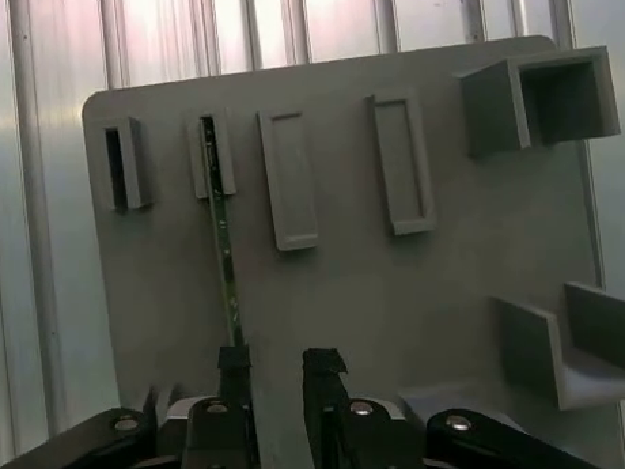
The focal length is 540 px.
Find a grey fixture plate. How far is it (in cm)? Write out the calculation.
Location: (400, 301)
Edge pixels: (111, 314), (592, 251)
Size in pixels = sqrt((592 - 111)^2 + (314 - 251)^2) = 485 px
Physical size ≈ 20.5 cm
Depth = focal length * physical size / size in pixels = 540 * 20.5 / 485 = 22.8 cm
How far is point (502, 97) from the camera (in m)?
0.198
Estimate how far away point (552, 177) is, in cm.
22.8
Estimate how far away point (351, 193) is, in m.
0.225
